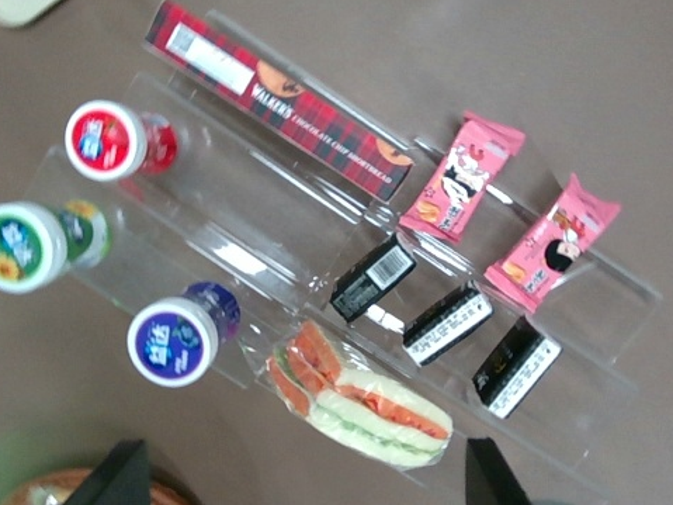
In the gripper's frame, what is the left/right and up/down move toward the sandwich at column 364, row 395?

0.8 in to the right, 2.2 in down

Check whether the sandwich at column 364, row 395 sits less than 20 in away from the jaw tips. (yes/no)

yes

